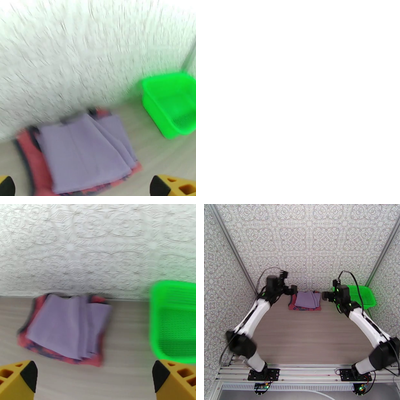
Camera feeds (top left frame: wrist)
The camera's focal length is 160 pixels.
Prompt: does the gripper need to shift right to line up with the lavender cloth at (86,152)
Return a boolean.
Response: True

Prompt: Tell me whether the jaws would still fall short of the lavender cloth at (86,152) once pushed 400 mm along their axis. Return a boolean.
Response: False

